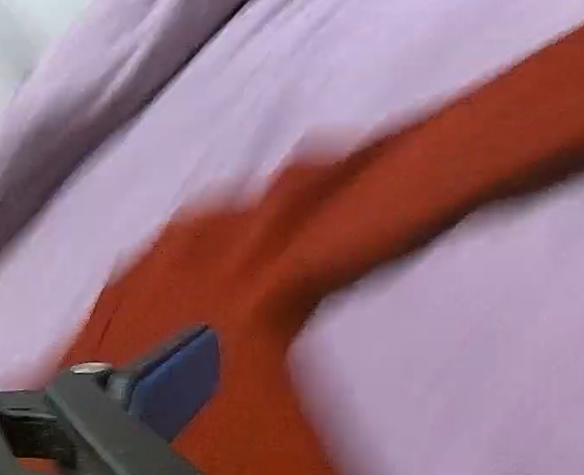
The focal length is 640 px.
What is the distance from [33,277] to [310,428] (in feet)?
2.044

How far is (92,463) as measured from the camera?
77 mm

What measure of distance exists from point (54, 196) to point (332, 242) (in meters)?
0.769

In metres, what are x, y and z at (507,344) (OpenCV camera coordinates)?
(0.080, 0.041, 0.229)

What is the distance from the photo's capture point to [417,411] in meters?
0.244

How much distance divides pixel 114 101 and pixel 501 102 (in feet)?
2.328

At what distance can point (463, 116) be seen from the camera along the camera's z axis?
339 millimetres

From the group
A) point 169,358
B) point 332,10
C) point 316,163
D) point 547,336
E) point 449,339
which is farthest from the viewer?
point 332,10

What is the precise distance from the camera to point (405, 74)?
43.6cm

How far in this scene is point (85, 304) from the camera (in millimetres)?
606

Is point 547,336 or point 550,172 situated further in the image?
point 550,172

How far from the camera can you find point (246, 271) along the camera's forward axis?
40.6cm

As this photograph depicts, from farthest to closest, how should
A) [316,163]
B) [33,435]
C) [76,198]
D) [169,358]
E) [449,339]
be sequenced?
[76,198] → [316,163] → [449,339] → [169,358] → [33,435]

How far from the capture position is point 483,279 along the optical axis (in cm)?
26.0

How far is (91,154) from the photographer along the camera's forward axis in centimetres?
95.6

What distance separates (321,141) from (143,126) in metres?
0.475

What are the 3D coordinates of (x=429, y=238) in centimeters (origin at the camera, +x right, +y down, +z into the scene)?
(6.6, 0.1, 30.2)

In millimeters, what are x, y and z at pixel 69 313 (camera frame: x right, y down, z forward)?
(-229, 79, 624)

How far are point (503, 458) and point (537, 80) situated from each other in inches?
7.97

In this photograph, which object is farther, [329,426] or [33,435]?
[329,426]

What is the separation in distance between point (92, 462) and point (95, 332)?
0.474 metres

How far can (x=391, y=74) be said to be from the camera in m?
0.449

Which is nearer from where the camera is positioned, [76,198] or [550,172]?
[550,172]
